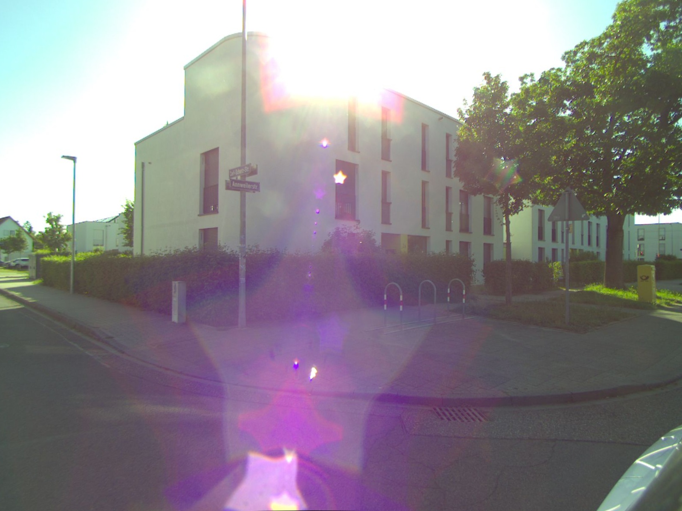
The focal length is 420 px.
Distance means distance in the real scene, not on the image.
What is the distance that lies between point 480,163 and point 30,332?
11.7 m

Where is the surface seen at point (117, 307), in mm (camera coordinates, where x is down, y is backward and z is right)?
(1407, -11397, -6266)

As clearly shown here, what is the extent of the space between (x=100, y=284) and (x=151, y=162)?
703 centimetres

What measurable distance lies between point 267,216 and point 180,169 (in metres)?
5.33

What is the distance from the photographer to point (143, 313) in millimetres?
10335

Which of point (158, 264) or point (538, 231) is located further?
point (538, 231)

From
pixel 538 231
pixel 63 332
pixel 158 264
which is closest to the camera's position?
pixel 63 332

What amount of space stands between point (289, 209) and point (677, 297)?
14.8m

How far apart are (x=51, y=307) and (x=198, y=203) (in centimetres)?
635

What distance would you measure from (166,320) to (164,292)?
76.1 inches

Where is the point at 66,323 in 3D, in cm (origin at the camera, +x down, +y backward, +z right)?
(156, -964, -654)

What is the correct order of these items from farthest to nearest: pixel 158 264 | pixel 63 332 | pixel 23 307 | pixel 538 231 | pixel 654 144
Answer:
pixel 538 231 → pixel 654 144 → pixel 23 307 → pixel 158 264 → pixel 63 332

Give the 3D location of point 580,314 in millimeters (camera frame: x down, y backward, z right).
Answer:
(1406, -10909, 5867)

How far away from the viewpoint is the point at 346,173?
58.4ft

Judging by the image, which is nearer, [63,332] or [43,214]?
[63,332]

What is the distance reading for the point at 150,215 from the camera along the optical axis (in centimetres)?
1927

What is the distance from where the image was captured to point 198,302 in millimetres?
9200

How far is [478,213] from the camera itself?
26.1 metres

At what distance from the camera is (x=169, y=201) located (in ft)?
58.5

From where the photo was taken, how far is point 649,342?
823cm

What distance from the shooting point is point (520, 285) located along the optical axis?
19369 mm

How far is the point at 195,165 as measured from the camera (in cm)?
1621
